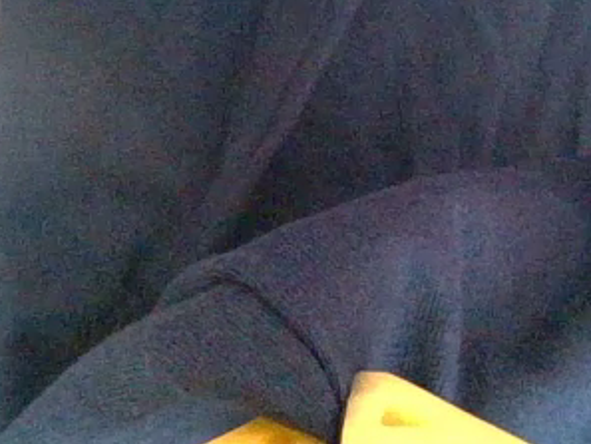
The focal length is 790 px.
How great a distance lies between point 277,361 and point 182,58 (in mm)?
88

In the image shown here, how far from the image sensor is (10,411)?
6.64 inches

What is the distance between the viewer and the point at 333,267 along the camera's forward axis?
0.110 meters

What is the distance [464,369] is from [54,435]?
7.0cm

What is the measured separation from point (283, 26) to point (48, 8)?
0.159 ft

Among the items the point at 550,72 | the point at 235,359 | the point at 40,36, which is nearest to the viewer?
the point at 235,359

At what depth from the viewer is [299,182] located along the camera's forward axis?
0.604ft

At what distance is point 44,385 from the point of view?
0.171 meters

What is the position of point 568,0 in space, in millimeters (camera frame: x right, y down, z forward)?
(72, -58, 198)

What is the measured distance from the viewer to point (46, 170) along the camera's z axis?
16.1cm

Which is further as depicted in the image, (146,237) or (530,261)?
(146,237)

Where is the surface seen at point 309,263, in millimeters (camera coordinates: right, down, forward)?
(2, 6, 109)

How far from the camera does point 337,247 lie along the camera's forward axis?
0.114 metres

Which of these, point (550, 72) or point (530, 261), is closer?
point (530, 261)

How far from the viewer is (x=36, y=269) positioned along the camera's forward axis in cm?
16.6

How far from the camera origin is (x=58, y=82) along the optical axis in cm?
15.7

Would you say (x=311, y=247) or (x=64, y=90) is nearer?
(x=311, y=247)

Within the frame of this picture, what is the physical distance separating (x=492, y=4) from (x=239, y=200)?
0.080 m

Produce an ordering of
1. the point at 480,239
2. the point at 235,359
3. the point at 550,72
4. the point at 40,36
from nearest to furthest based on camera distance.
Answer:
the point at 235,359 → the point at 480,239 → the point at 40,36 → the point at 550,72

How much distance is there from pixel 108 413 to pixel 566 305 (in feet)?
0.247

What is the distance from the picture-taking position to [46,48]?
0.154 m

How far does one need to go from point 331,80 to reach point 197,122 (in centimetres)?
3.3

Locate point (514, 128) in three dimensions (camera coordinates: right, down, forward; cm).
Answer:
(5.7, -2.4, 20.2)
